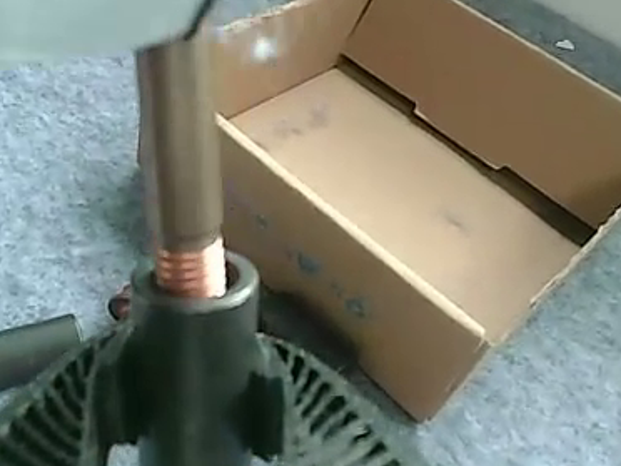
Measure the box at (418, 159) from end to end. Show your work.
True size ≈ 16.3 cm
Edges: (259, 15), (555, 284)
Apparent size = √((555 - 259)² + (284 - 15)²) = 400 px
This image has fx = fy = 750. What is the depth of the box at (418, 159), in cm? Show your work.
Distance = focal length · true size / apparent size = 750 · 16.3 / 400 = 30.6 cm
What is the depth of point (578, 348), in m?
0.28
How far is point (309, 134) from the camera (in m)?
0.34
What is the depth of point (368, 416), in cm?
10.3
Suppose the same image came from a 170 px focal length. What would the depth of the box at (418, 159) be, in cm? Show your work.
Distance = focal length · true size / apparent size = 170 · 16.3 / 400 = 6.9 cm
